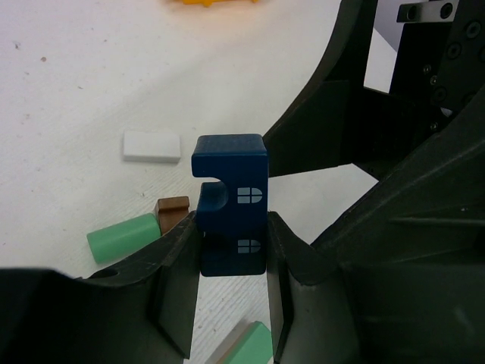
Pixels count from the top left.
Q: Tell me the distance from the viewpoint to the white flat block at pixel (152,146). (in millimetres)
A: 315
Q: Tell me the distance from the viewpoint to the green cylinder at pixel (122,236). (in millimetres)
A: 260
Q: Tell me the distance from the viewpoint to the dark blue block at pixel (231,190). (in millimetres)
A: 118
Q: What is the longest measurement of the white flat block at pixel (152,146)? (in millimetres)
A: 61
